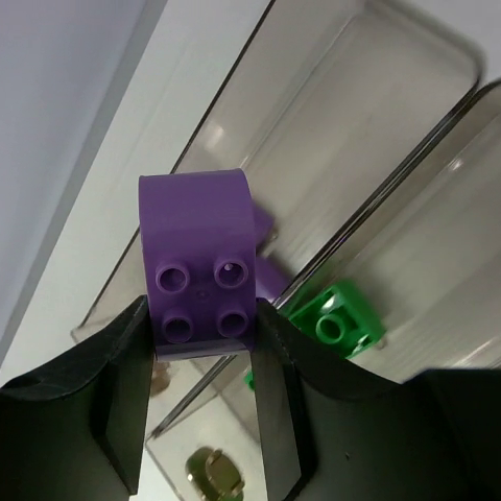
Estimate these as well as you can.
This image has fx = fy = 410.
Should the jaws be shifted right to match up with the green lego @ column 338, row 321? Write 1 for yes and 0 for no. 1
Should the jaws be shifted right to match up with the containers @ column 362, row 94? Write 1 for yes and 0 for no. 1
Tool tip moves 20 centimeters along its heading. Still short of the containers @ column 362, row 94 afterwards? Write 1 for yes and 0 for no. 0
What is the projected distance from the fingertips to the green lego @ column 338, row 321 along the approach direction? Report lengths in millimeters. About 16 millimeters.
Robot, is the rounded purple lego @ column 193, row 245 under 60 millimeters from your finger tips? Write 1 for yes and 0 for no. 1
